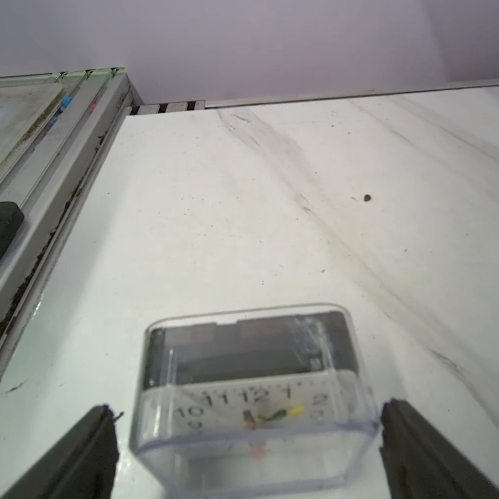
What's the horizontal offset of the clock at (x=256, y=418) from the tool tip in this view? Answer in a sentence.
Lining my fingers up with the clock at (x=256, y=418) takes a sideways move of 0.002 m right.
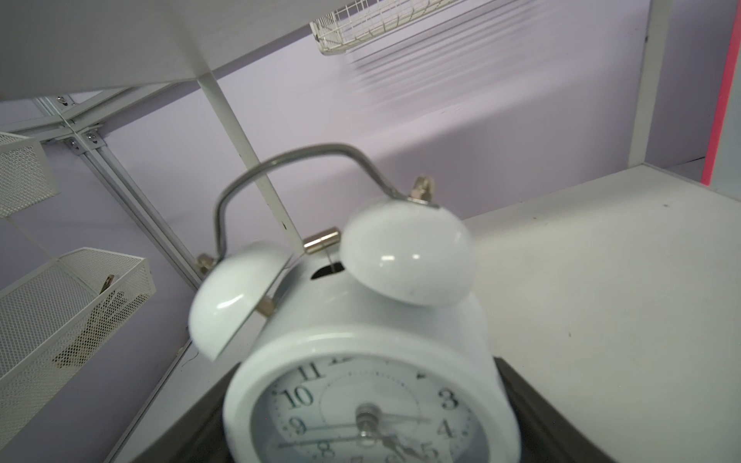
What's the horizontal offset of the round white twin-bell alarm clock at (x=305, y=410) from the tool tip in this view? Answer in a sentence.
Lining my fingers up with the round white twin-bell alarm clock at (x=305, y=410) takes a sideways move of 0.019 m left.
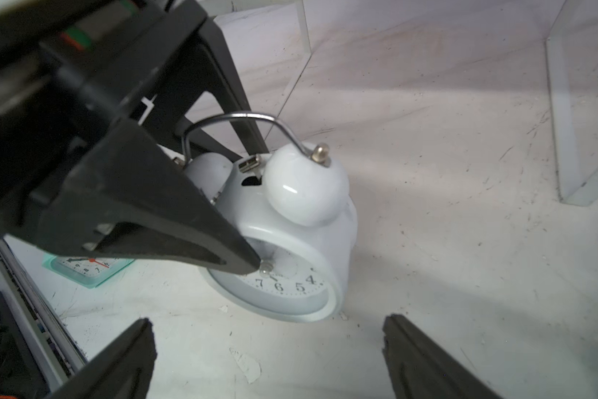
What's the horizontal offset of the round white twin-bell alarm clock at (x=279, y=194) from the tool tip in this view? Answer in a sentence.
Lining my fingers up with the round white twin-bell alarm clock at (x=279, y=194) takes a sideways move of 0.004 m right.
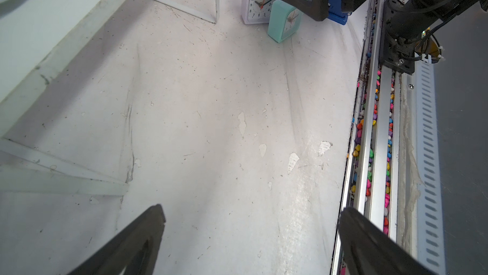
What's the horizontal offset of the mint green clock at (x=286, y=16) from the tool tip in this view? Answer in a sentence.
Lining my fingers up with the mint green clock at (x=286, y=16) takes a sideways move of 0.052 m right.
